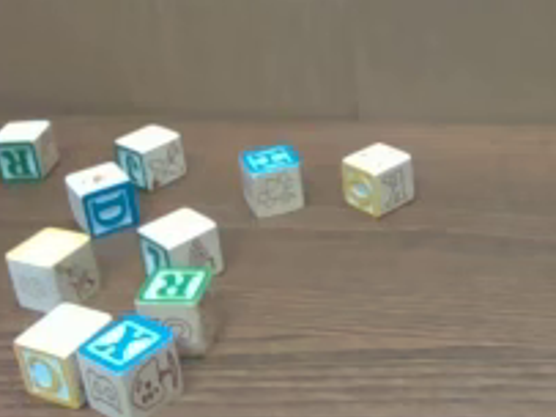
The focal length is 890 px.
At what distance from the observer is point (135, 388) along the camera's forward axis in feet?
1.267

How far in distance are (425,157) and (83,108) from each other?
29.2 centimetres

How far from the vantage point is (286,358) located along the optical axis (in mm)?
419

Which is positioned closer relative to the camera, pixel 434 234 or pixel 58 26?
pixel 434 234

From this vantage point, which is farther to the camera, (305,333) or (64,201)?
(64,201)

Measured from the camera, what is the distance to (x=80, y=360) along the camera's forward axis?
0.393 meters

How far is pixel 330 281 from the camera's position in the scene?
0.470 meters

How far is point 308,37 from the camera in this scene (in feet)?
2.086

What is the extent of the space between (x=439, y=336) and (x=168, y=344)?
123 mm

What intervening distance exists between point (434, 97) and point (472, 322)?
0.245 meters

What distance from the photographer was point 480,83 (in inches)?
24.00

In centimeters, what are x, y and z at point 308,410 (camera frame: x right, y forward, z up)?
(1.4, 38.7, -8.5)

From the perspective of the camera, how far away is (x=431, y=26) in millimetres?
602

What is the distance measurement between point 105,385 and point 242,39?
0.333 m

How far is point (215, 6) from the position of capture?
65.0 centimetres

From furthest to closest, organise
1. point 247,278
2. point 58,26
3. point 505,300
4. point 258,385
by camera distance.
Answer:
point 58,26, point 247,278, point 505,300, point 258,385

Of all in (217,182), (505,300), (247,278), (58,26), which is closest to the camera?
(505,300)

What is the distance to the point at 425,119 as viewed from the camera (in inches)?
25.07

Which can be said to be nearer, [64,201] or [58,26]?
[64,201]

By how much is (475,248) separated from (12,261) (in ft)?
0.778

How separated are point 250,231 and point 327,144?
0.121m

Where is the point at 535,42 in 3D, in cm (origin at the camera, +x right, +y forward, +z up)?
(17.5, 58.2, 11.3)

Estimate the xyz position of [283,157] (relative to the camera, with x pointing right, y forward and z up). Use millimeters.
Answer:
(5, 538, 31)
